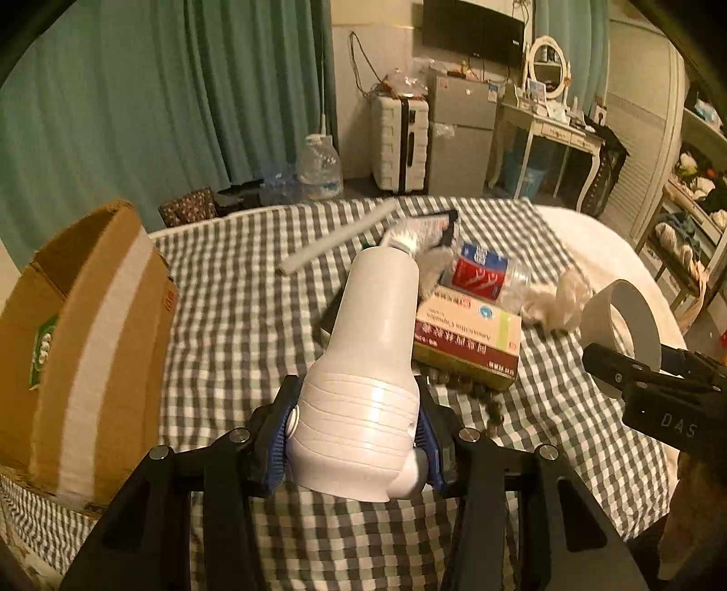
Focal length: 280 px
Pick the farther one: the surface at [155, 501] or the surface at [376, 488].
the surface at [376, 488]

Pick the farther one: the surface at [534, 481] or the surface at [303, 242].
the surface at [303, 242]

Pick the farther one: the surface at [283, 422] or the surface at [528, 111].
the surface at [528, 111]

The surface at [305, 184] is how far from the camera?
131.5cm

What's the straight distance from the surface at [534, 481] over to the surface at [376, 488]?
4.5cm

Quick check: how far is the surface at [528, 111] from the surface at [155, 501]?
193.3cm

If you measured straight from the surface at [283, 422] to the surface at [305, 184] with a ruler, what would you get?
142.8cm

